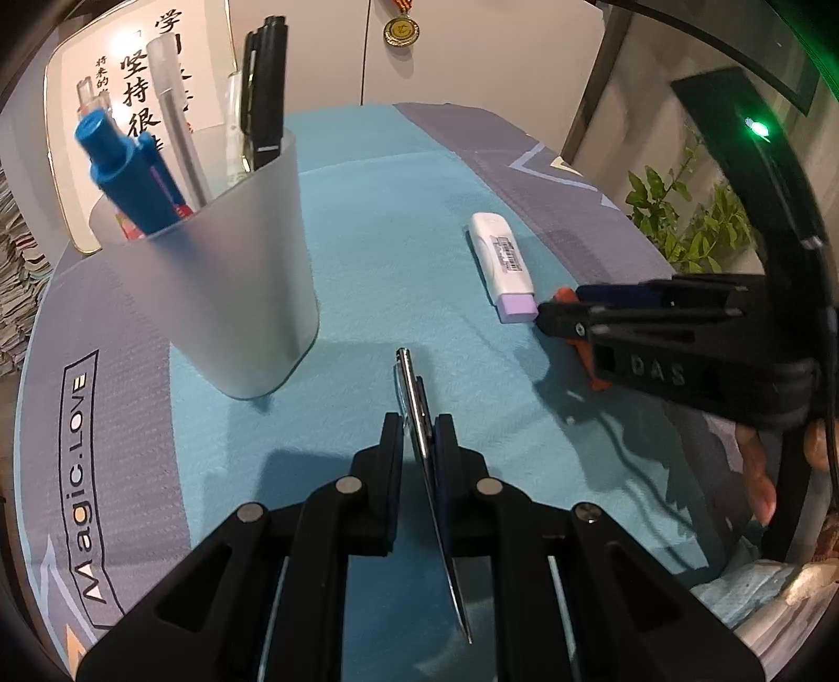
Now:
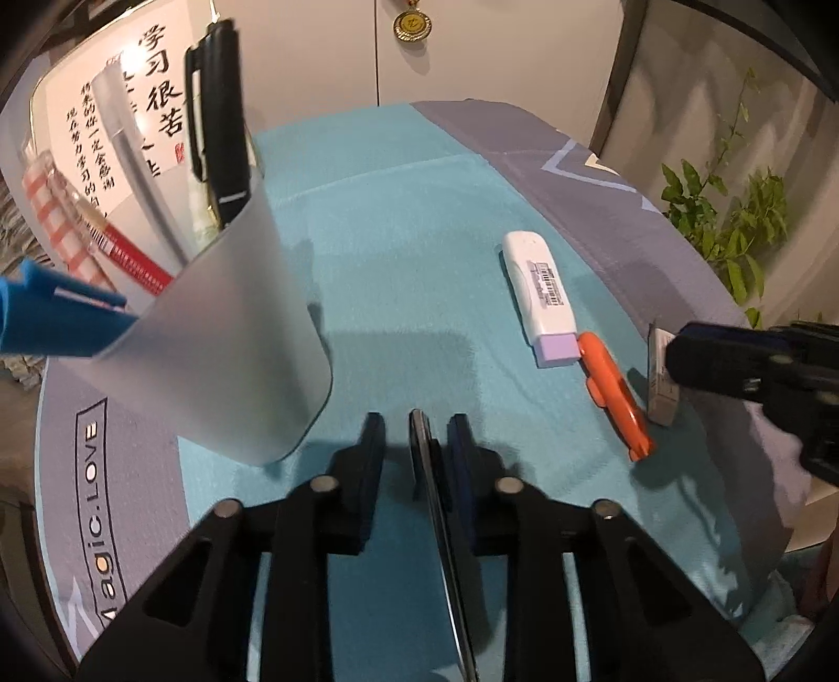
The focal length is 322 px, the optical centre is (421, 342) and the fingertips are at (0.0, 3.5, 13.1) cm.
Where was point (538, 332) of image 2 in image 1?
[500, 291]
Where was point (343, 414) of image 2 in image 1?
[326, 355]
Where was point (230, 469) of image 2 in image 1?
[221, 405]
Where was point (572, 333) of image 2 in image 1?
[530, 293]
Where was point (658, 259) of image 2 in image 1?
[613, 244]
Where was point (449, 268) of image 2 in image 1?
[421, 242]
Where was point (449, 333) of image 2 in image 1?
[419, 291]
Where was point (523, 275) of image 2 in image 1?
[487, 246]
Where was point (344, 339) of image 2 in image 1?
[328, 295]
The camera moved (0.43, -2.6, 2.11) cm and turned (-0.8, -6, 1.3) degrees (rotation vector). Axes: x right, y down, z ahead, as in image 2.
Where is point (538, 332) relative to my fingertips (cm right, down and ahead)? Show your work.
Match in image 1: (500, 291)
Lens distortion: small
With the camera's turn undone = (500, 291) rotated by (0.8, 6, -1.3) degrees = (536, 282)
Disparity in y = 282 - 332 = -50 px
Pixels from centre = 282 - 342 = -60 px
Depth = (focal length * move down - pixels from centre * move ahead) / disparity = (322 * (-2.6) - (-60) * 2.11) / (-50) = (-837.2 - (-126.6)) / (-50) = -710.6 / (-50) = 14.2 cm
Right of the camera: about 5.4 cm
Down from the camera: about -0.5 cm
Offset = (right, down, depth) - fingertips = (5.4, -0.5, 14.2) - (0.0, 3.5, 13.1) = (5.4, -4.0, 1.1) cm
Between the fingers? no
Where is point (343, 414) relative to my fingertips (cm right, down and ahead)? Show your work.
Match in image 1: (326, 355)
Lens distortion: small
With the camera's turn undone = (326, 355) rotated by (0.8, 6, -1.3) degrees = (362, 352)
Disparity in y = 352 - 414 = -62 px
Pixels from centre = 352 - 342 = 10 px
Depth = (focal length * move down - pixels from centre * move ahead) / disparity = (322 * (-2.6) - 10 * 2.11) / (-62) = (-837.2 - 21.1) / (-62) = -858.3 / (-62) = 13.8 cm
Right of the camera: about -3.5 cm
Down from the camera: about 3.2 cm
Offset = (right, down, depth) - fingertips = (-3.5, 3.2, 13.8) - (0.0, 3.5, 13.1) = (-3.5, -0.3, 0.7) cm
Between the fingers? maybe
